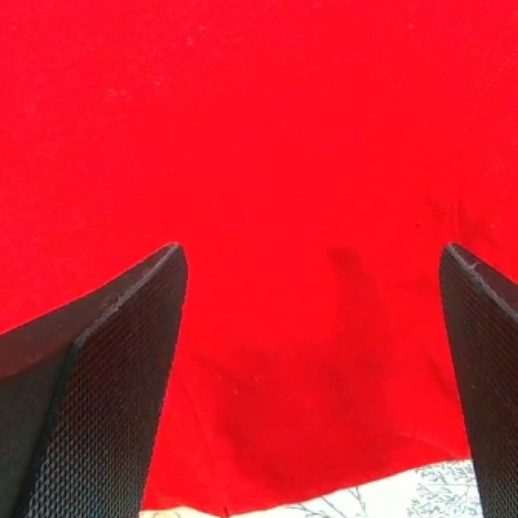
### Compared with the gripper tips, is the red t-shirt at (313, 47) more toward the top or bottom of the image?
Top.

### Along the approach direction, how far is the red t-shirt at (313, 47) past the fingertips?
10.1cm.

